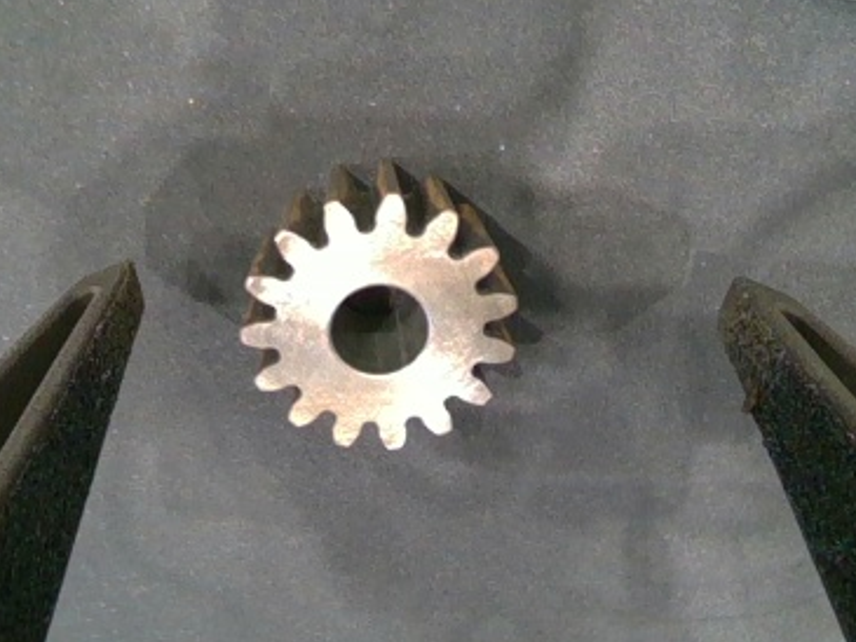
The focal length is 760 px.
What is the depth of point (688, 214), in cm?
13.7
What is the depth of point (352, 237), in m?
0.11
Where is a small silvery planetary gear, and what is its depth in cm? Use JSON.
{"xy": [355, 261], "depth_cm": 11.2}
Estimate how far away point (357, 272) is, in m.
0.11
